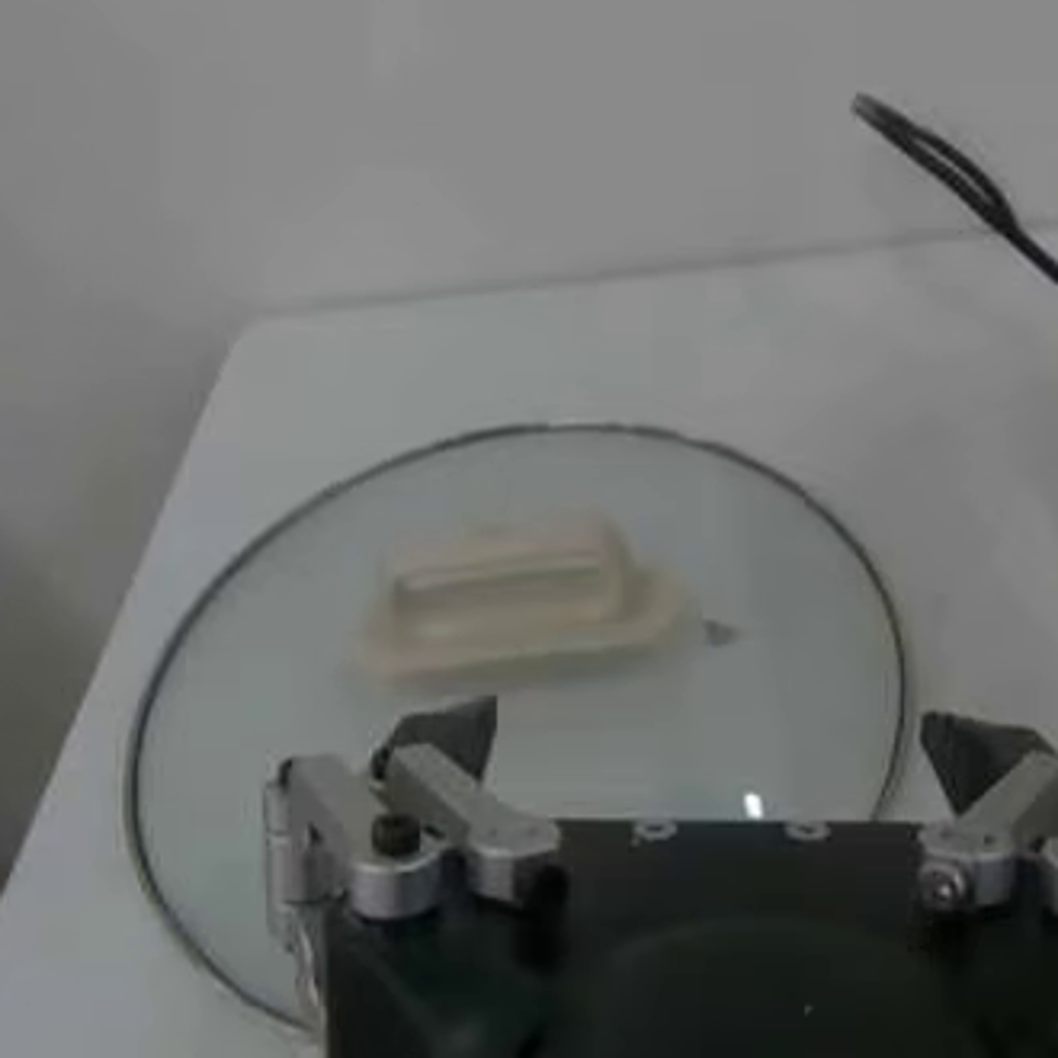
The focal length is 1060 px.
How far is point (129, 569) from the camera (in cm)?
69.1
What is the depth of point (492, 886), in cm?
14.8
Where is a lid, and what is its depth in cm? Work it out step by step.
Location: (591, 572)
Edges: (130, 816), (864, 555)
Size in pixels = sqrt((864 - 130)**2 + (816 - 555)**2) = 779 px
True size ~ 28.6 cm
Distance = focal length * true size / size in pixels = 1060 * 28.6 / 779 = 38.9 cm
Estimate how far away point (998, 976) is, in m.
0.131
